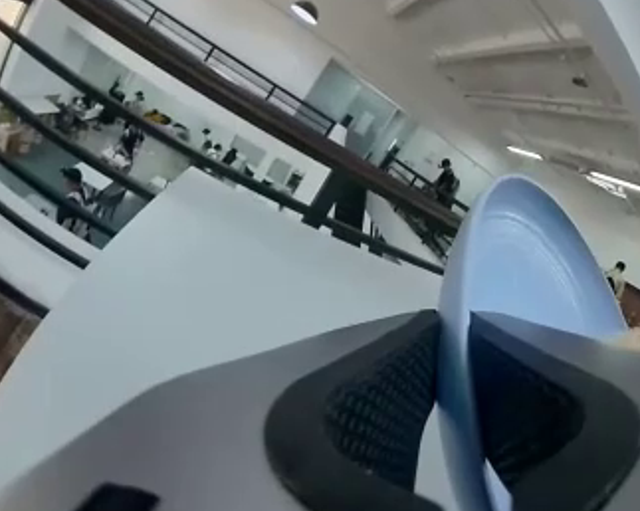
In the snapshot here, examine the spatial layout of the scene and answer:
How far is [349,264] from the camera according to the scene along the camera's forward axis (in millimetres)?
830

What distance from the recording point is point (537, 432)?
0.07 m

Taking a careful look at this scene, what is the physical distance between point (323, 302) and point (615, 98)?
4.70 metres

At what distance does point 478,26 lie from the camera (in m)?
3.45

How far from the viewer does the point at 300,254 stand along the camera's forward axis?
0.75m

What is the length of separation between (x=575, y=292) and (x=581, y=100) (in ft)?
17.15

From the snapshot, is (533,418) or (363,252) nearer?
(533,418)

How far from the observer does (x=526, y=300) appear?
0.477 feet

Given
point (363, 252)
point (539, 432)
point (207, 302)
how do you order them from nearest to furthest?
point (539, 432) → point (207, 302) → point (363, 252)

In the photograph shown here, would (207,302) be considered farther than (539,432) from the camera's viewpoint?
Yes

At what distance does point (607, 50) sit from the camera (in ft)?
2.51

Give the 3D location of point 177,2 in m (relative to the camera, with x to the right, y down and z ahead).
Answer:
(-3.315, -4.582, 4.862)

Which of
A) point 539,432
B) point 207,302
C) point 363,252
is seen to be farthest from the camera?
point 363,252

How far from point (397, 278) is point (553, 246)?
0.77 metres

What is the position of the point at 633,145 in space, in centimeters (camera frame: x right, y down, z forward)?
(490.3, -149.6, 281.9)

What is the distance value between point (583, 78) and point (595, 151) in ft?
10.15

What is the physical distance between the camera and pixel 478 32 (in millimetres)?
3631

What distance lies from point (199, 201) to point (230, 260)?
185mm

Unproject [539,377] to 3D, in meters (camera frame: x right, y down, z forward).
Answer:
(0.056, 0.038, 0.070)

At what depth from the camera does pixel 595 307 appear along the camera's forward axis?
0.16 metres

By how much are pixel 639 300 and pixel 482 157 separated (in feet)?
14.69

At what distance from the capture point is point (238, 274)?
0.56 meters
